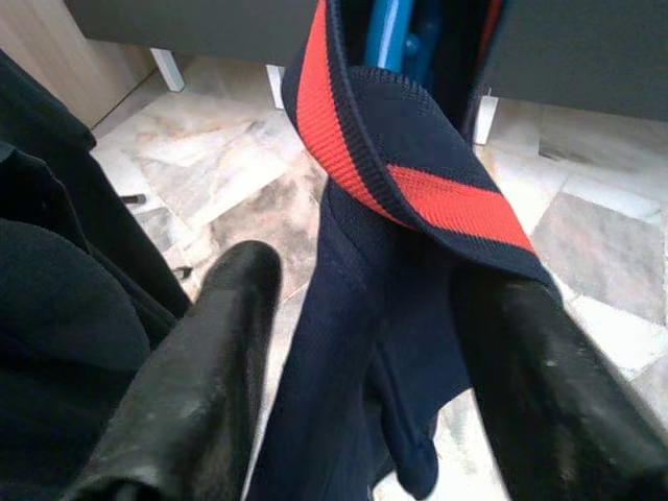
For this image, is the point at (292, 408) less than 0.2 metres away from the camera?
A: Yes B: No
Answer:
A
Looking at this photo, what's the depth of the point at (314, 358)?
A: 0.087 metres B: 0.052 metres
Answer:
A
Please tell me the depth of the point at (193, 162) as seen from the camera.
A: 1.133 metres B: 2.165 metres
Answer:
A
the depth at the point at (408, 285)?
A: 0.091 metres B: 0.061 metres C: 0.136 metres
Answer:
A
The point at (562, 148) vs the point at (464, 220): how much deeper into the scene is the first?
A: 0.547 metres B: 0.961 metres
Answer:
B
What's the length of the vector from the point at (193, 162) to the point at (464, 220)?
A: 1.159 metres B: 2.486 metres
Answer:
A
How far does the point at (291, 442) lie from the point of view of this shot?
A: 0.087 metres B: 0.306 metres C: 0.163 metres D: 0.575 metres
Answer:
A
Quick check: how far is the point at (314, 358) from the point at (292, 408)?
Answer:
0.012 metres
